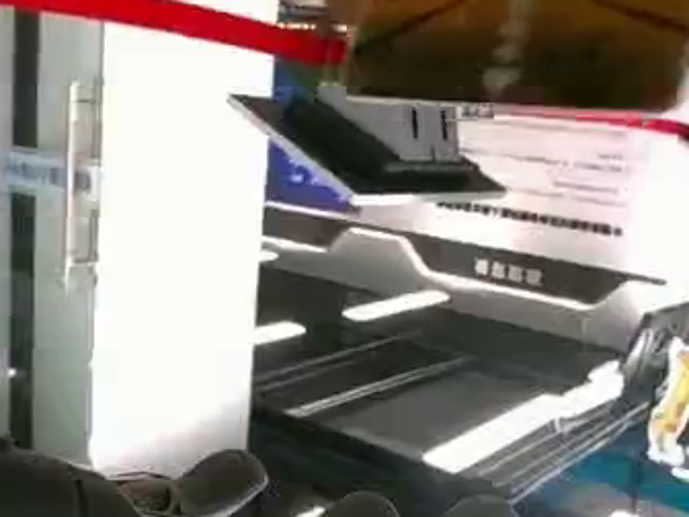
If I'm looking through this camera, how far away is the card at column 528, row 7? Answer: approximately 13 cm
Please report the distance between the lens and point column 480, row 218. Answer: approximately 831 cm
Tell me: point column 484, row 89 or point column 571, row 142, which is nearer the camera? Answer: point column 484, row 89
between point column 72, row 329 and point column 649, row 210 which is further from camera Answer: point column 649, row 210
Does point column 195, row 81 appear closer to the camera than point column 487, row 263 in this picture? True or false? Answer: true
